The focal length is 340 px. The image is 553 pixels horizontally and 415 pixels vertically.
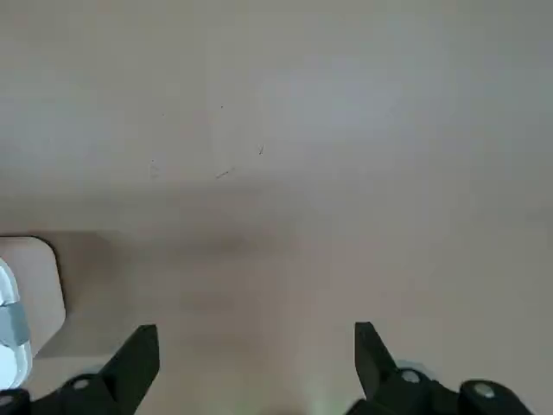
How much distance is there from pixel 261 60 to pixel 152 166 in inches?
10.17

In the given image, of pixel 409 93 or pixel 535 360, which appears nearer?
pixel 409 93

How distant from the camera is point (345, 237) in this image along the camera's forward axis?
1.995ft

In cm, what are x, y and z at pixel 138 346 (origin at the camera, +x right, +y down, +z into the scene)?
(-5.0, 4.9, 11.9)

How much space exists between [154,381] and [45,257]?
31.9 centimetres

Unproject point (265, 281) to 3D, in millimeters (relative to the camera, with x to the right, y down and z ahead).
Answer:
(-22, 135, 626)

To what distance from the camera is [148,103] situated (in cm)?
56.3

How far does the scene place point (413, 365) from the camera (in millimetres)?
660

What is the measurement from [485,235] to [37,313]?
0.783 metres

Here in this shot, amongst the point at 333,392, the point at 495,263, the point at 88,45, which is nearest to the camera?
the point at 88,45

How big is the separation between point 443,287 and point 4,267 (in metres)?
0.719

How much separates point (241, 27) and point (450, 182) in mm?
443

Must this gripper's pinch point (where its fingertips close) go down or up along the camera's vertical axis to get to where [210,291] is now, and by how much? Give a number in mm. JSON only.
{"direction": "down", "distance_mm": 101}

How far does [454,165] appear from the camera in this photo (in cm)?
58.1

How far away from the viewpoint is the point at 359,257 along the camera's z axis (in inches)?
24.24

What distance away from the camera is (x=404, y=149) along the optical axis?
22.68 inches

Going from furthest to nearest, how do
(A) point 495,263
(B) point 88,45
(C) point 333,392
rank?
(C) point 333,392, (A) point 495,263, (B) point 88,45

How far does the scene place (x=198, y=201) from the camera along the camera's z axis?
1.954ft

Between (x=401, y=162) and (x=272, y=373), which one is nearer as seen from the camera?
(x=401, y=162)

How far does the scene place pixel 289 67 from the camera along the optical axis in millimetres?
551

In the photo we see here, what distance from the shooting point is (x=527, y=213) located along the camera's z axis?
0.598 meters

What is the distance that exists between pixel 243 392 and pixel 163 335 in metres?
0.199

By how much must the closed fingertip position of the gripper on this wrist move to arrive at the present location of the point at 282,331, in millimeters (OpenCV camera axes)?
(19, 183, 491)

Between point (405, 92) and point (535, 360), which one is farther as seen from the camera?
point (535, 360)

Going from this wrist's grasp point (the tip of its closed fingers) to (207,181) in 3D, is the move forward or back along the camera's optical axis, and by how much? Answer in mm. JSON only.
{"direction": "forward", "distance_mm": 433}

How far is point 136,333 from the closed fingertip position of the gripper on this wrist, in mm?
68

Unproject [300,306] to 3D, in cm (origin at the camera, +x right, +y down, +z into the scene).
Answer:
(4.3, 18.5, 63.5)
